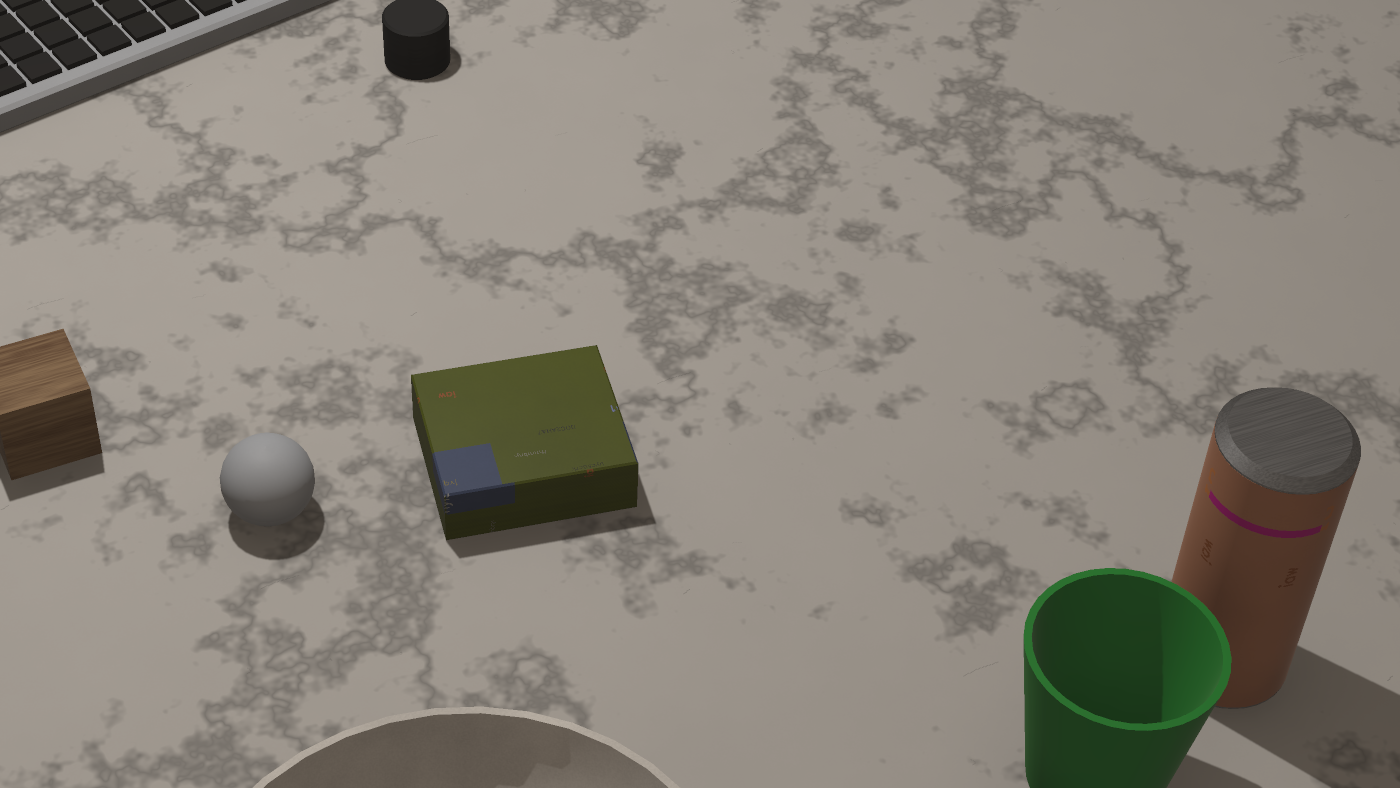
> Camera distance of the ball near <267, 479>? (Unit: millimetres)
995 mm
> How far is the ball near <267, 479> away from the cup near <1117, 674>? (Unit: millimetres)
345 mm
> I'd like to know the distance between the box near <523, 442> and the can near <1266, 528>. (Unit: millimetres)
307 mm
